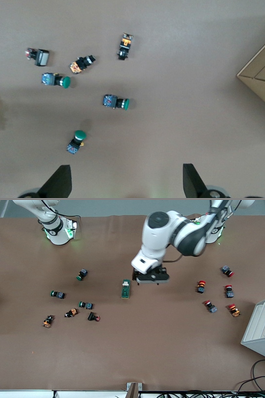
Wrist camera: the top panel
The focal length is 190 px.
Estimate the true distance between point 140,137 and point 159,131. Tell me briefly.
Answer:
2.7 in
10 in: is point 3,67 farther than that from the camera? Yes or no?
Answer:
Yes
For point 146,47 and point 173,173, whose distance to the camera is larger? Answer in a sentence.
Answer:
Point 173,173 is further.
